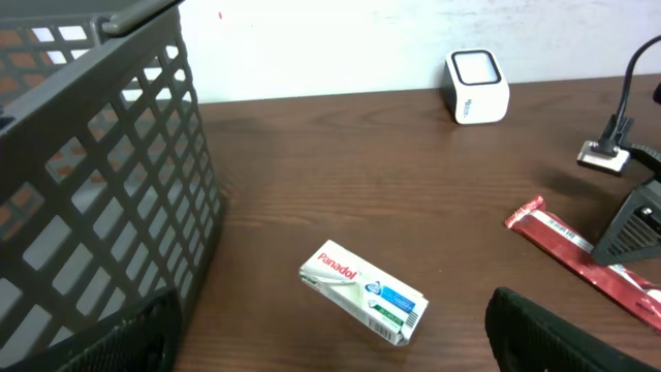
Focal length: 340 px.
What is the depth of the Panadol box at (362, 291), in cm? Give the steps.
Physical span ≈ 12.8 cm
Edge pixels: (308, 259), (417, 324)
Span in pixels = sqrt((417 - 308)^2 + (324 - 259)^2) = 127 px
Distance = focal length * physical span / span in pixels = 340 * 12.8 / 127 = 34.3 cm
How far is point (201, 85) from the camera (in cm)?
67.1
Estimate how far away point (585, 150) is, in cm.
35.4
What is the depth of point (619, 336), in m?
0.314
